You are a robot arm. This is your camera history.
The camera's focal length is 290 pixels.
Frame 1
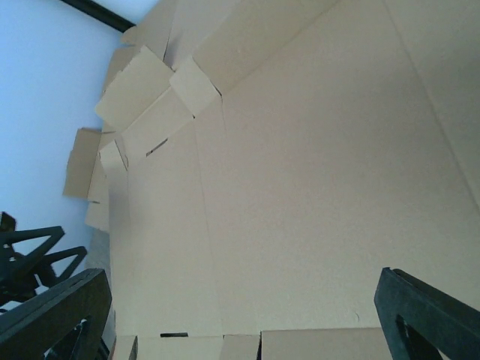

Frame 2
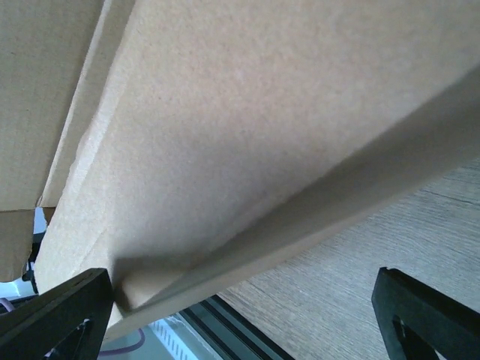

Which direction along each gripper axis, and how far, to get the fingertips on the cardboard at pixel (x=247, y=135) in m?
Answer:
Right 0.001 m, up 0.052 m, back 0.006 m
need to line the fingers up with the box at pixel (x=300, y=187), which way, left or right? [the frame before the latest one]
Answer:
Right
